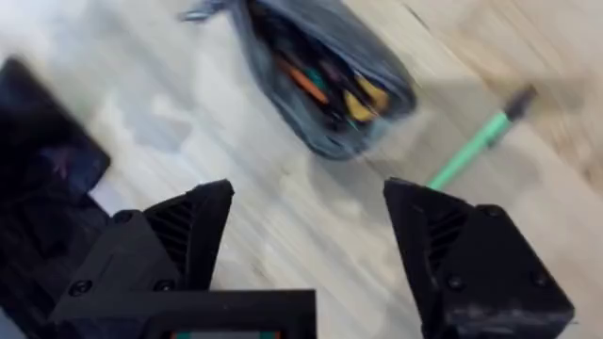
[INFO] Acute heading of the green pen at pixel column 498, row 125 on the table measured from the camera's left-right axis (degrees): 52
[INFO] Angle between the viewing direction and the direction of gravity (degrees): 21
